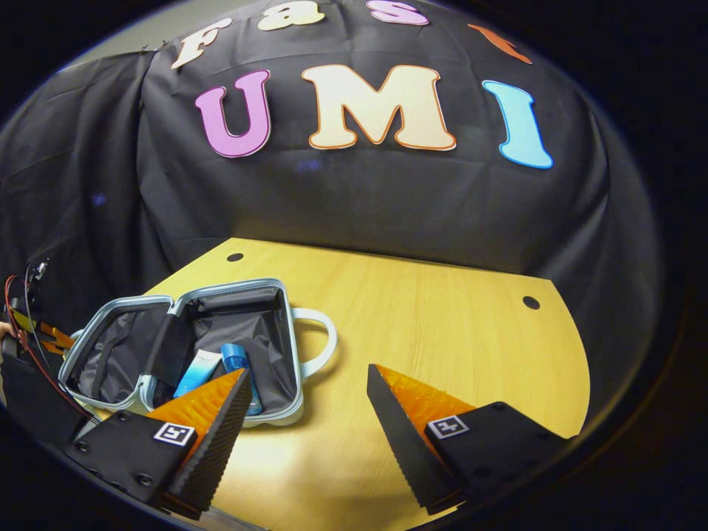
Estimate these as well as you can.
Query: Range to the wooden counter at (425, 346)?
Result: 400 mm
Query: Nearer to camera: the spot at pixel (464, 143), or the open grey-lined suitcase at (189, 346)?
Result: The open grey-lined suitcase at (189, 346)
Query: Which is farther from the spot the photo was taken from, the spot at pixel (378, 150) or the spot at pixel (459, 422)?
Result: The spot at pixel (378, 150)
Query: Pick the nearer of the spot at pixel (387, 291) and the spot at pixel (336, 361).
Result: The spot at pixel (336, 361)
